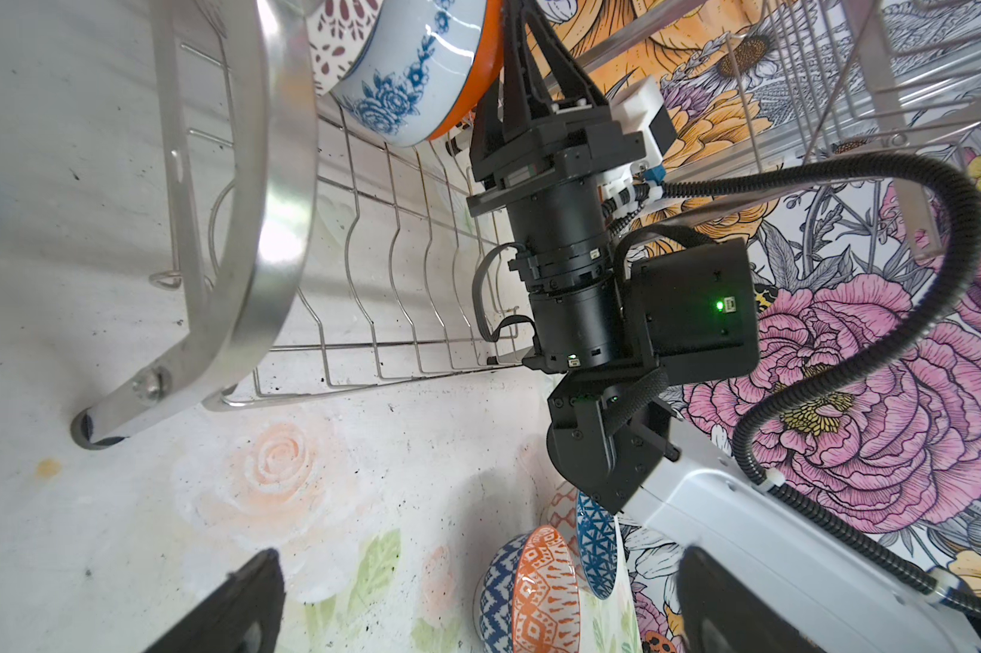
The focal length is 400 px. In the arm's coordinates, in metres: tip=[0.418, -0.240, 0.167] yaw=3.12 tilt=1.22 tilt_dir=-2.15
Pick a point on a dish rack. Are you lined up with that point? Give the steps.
Dish rack: at (336, 309)
Going straight down, the gripper lands at: (181, 570)
Offset right in the image ≈ 0.049 m
Offset up in the image ≈ 0.142 m
Image right, in the arm's axes = (cos(yaw), sin(yaw)) = (cos(3.12), sin(3.12)) = (-1.000, 0.022)
Image up, in the arm's axes = (-sin(yaw), cos(yaw)) = (-0.022, -1.000)
Move = offset right · image right + offset up · image up = 0.049 · (-1.000, 0.022) + 0.142 · (-0.022, -1.000) = (-0.052, -0.141) m
Target = tip + move = (0.418, -0.240) + (-0.052, -0.141) = (0.366, -0.381) m
Distance to move = √((-0.052)² + (-0.141)²) = 0.150 m
Lined up (within 0.02 m)? 0.150 ≥ 0.02, so no
